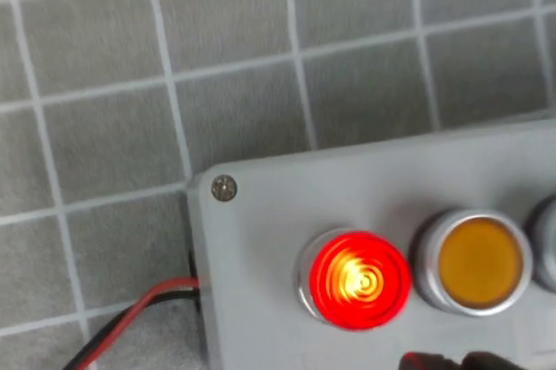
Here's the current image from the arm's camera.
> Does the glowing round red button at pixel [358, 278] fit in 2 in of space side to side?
yes
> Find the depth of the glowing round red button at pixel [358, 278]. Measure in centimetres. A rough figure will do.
17 cm
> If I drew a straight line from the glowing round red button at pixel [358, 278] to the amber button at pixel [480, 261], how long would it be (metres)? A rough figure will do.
0.03 m
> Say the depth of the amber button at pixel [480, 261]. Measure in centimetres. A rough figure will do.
18 cm
